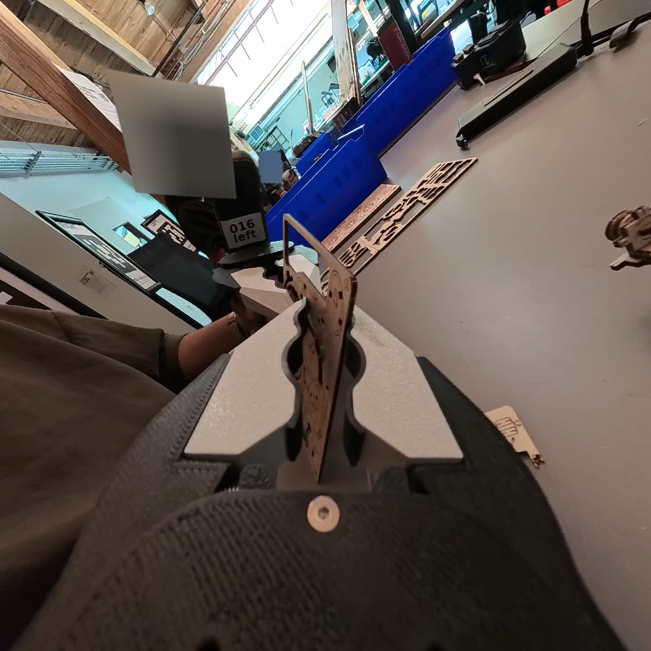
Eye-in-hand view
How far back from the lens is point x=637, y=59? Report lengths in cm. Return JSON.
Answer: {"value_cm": 25.9}
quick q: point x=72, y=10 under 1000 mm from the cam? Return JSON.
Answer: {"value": false}
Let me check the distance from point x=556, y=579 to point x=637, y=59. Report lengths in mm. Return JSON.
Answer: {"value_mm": 446}
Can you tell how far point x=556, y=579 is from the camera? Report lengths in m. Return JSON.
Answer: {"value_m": 0.045}
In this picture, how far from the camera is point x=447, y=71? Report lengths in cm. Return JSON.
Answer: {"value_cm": 68.0}
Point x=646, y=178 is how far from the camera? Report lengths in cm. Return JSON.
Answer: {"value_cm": 17.7}
